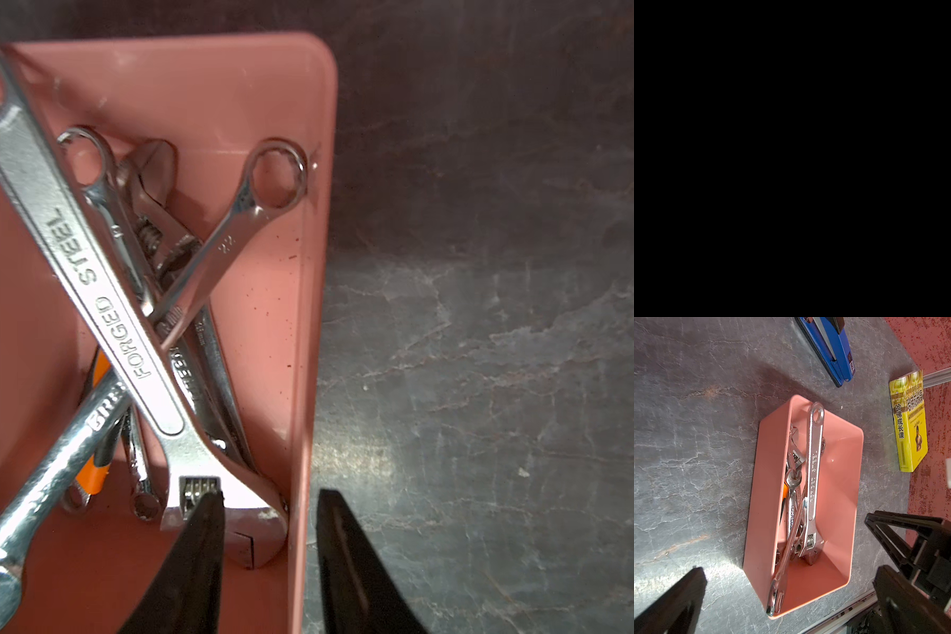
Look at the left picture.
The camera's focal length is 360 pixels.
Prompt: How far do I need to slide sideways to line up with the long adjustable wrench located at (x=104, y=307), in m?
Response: left 0.068 meters

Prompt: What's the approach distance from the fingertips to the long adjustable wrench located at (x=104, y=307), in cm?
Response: approximately 7.0 centimeters

